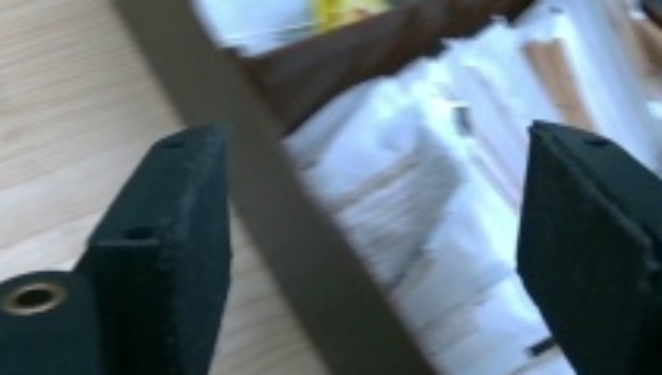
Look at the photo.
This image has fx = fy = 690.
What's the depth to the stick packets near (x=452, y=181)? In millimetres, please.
about 177 mm
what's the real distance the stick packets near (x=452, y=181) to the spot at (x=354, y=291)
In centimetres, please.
about 5.1 cm
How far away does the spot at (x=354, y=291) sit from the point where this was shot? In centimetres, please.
about 14.0 cm
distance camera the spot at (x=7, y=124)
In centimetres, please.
about 21.2 cm
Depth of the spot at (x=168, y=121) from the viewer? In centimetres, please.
about 22.1 cm
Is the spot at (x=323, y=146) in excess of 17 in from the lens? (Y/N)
N
